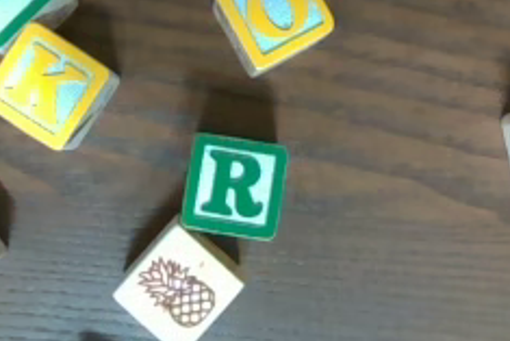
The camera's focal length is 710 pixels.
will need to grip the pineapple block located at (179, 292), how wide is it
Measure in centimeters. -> My estimate is 3.0 cm.
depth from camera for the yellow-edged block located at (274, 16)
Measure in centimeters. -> Somewhere near 22.4 cm.
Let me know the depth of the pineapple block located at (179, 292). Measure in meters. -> The camera is 0.218 m from the pineapple block located at (179, 292).
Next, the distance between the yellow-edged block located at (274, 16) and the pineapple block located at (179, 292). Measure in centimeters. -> Close to 9.1 cm.
